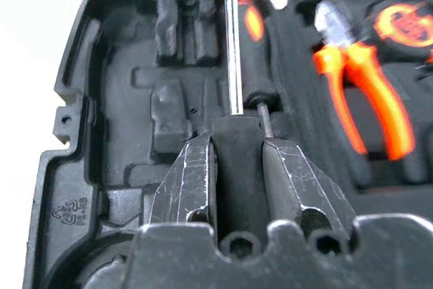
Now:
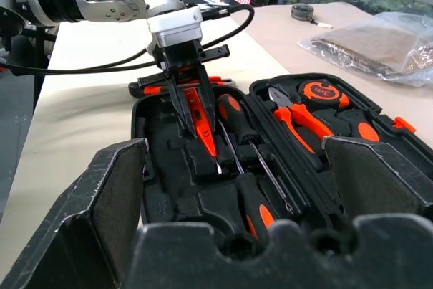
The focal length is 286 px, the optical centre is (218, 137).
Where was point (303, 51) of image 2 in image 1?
out of view
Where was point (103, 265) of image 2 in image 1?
on the gripper
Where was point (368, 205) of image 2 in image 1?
on the gripper
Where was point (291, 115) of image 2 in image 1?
[343, 64]
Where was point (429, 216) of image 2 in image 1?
on the gripper
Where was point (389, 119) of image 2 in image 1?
out of view
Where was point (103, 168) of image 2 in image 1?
on the gripper
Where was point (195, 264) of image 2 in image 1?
on the gripper
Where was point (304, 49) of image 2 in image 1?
out of view
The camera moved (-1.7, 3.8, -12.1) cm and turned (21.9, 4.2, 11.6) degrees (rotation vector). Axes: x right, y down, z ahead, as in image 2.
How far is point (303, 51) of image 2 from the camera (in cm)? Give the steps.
Match in image 1: out of view, so can't triangulate
Depth ≈ 53.7 cm
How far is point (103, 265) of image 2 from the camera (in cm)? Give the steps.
Match in image 1: it moves with the camera, so can't triangulate
Depth ≈ 6.4 cm
